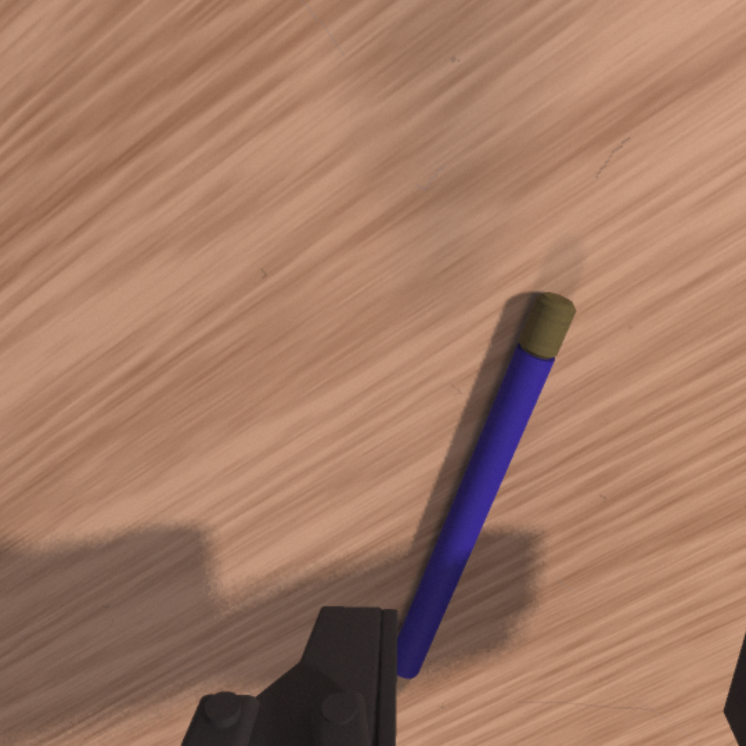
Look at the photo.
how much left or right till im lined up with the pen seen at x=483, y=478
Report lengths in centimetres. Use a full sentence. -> To be in line with the pen seen at x=483, y=478, the fingertips should slide 1.1 centimetres left.
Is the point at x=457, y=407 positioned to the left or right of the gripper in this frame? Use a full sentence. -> Horizontally, the point at x=457, y=407 is offset from the gripper to the left.
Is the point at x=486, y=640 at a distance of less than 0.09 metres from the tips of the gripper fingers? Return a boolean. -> true
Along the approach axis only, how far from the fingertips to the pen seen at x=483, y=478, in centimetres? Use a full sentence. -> Along where the gripper points, the separation between its tips and the pen seen at x=483, y=478 is 3.3 centimetres.
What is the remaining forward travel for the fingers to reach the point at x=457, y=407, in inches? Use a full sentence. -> The forward distance from the fingertips along the gripper's axis to the point at x=457, y=407 is 1.6 inches.
